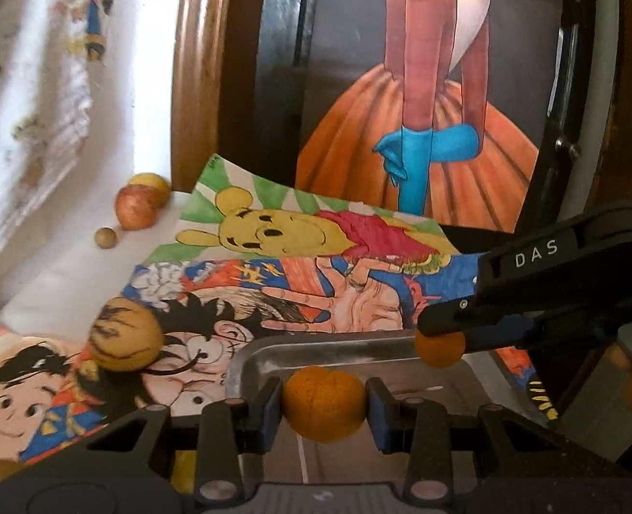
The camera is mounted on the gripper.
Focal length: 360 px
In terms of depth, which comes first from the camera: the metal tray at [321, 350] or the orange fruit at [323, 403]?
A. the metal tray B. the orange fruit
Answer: B. the orange fruit
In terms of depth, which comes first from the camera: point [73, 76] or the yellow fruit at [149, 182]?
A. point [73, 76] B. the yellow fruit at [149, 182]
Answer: A. point [73, 76]
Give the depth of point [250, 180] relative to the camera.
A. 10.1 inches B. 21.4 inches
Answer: B. 21.4 inches
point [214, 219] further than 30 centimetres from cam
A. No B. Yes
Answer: B. Yes
